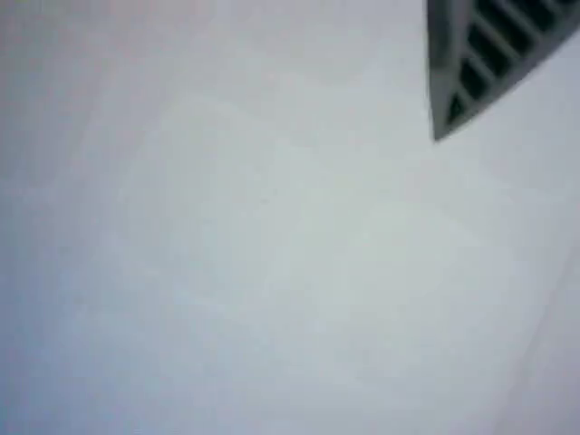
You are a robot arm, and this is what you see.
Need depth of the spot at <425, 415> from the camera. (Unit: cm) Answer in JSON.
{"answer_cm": 26.6}
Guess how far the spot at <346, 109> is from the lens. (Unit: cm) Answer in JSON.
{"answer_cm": 26.1}
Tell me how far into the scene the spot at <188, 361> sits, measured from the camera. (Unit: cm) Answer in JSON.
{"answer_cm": 26.4}
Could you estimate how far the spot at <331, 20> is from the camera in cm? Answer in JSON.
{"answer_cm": 25.8}
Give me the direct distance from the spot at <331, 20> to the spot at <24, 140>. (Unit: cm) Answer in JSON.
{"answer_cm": 20.6}
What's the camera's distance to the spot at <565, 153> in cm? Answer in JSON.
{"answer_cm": 26.1}
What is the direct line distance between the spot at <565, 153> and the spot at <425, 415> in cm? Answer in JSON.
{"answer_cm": 19.0}
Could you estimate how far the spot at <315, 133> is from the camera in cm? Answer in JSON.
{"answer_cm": 26.1}
